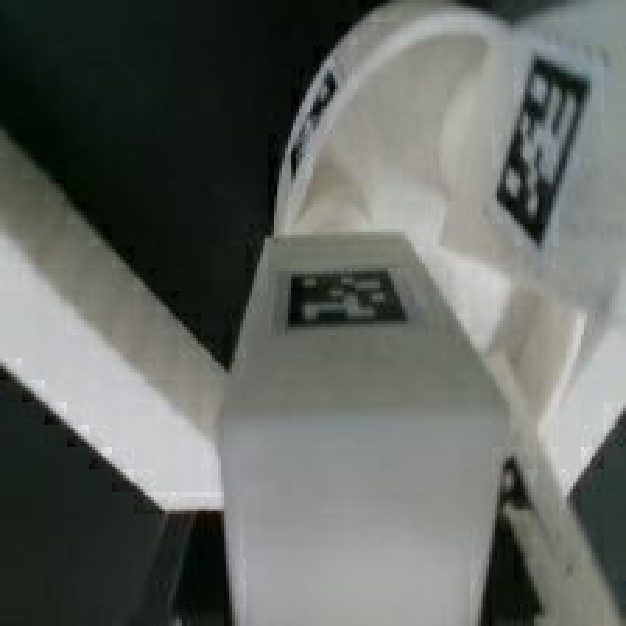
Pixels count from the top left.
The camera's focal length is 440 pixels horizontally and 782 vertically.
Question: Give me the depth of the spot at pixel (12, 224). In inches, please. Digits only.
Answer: 5.0

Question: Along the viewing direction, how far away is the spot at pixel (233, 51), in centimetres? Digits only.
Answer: 14.3

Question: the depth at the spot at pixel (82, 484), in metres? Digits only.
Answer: 0.175

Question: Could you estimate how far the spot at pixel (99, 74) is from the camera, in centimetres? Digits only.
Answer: 14.0

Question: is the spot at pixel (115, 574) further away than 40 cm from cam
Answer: no

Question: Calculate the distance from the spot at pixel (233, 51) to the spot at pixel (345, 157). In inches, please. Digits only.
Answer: 1.6

